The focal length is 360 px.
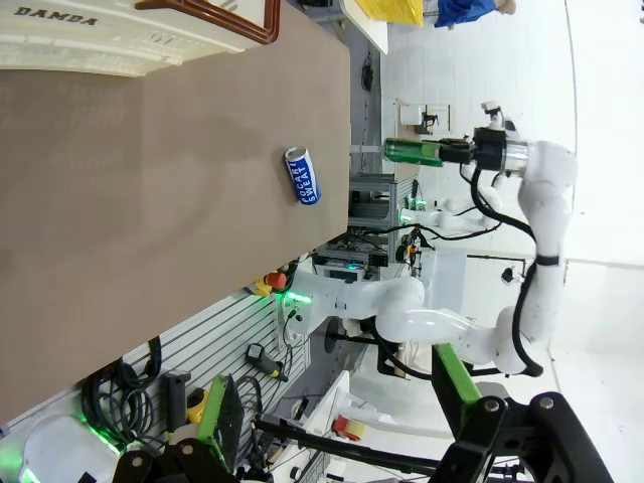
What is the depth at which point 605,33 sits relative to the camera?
8.927 ft

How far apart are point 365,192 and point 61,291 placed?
2.79 meters

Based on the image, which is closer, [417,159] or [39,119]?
[39,119]

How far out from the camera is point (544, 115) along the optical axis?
3442mm

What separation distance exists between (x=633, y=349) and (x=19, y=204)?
5.53 metres

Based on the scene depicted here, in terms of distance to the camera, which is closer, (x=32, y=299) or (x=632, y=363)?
(x=32, y=299)

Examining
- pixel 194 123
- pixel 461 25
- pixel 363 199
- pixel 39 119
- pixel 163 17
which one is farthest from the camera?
pixel 461 25

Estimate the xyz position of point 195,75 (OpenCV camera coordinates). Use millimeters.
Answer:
(-196, -269, 459)

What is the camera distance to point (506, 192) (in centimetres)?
392.8

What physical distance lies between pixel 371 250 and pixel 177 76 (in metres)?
2.73

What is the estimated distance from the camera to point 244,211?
0.64 meters

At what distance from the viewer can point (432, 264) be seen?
10.079 feet

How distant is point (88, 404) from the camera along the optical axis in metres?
0.44

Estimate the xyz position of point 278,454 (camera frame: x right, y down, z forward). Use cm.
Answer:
(-16.0, 59.7, 100.9)

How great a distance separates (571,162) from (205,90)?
2.227 ft

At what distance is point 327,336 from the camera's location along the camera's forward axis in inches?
143.88

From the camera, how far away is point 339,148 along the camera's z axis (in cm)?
102.7

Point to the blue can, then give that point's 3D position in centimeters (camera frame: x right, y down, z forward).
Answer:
(302,175), at (-6.0, -18.5, 76.9)
